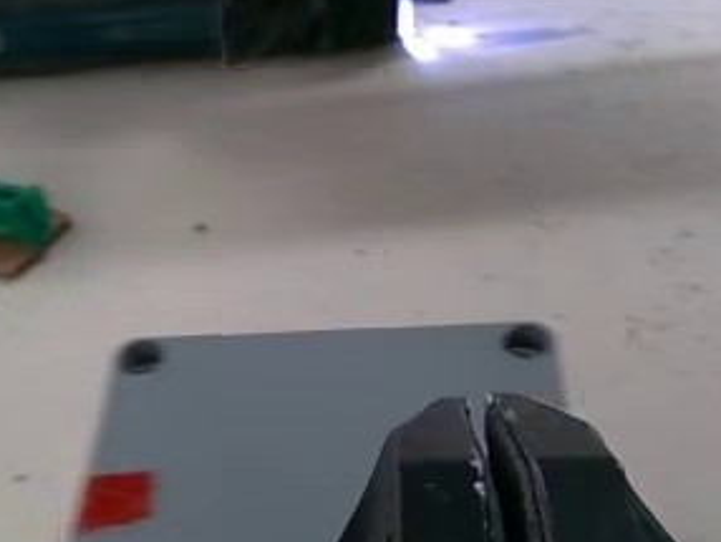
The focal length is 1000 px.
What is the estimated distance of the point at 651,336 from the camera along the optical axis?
0.234 metres

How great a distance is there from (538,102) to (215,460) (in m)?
0.197

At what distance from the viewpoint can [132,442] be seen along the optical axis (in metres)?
0.153

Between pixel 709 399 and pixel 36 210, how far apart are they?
17.7 centimetres

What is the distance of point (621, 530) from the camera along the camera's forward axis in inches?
2.69

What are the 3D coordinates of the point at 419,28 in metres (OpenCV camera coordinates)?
(0.020, -0.083, 0.347)

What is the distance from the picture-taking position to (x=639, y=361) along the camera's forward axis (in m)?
0.229

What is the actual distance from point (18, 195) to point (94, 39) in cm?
8.3

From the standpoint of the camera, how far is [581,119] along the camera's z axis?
303 millimetres

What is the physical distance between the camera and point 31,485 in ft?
0.702

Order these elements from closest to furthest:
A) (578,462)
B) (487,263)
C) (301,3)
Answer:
(578,462) < (487,263) < (301,3)

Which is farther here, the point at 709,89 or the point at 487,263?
the point at 709,89

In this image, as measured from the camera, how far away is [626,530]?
6.9cm

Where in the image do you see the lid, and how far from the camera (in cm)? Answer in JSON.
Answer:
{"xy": [230, 502], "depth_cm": 14.3}

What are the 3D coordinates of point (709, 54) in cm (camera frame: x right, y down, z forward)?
(11.4, -7.0, 32.6)

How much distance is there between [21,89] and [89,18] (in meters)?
0.035

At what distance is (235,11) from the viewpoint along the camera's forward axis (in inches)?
11.91
